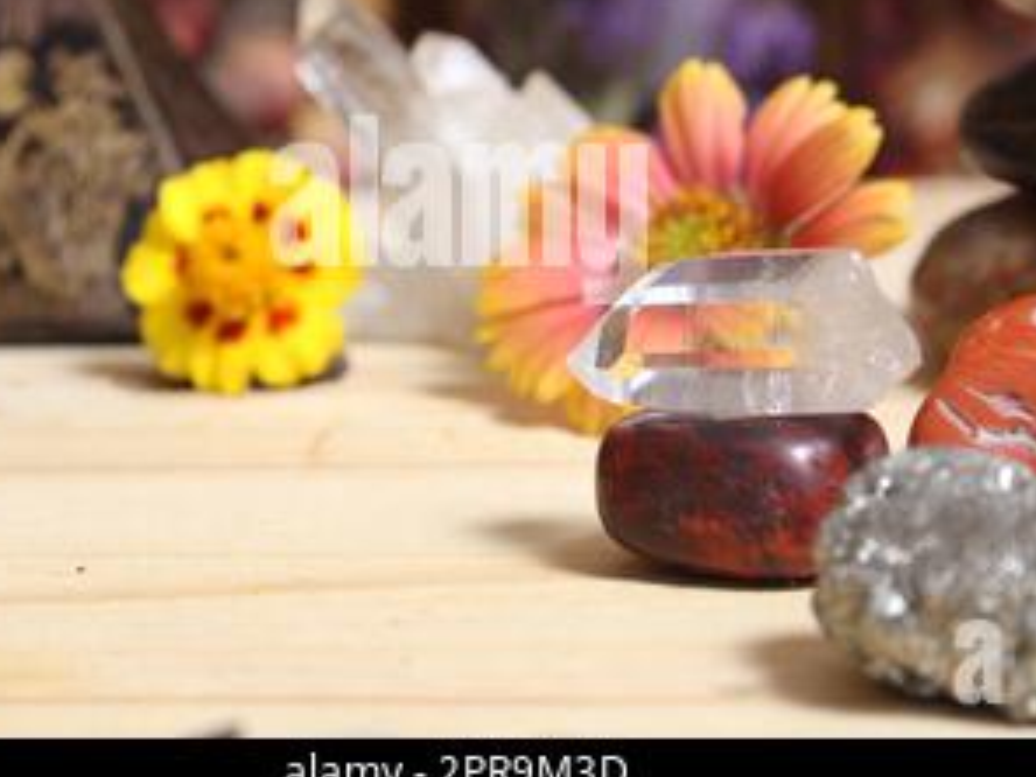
The overall length of the clear quartz crystal point near (x=750, y=337) works out to 4 cm.
The span of the polished red stone near (x=729, y=488) along its longest direction is 3 cm.
The distance from the camera to the polished red stone near (x=729, y=488) is 41 cm.
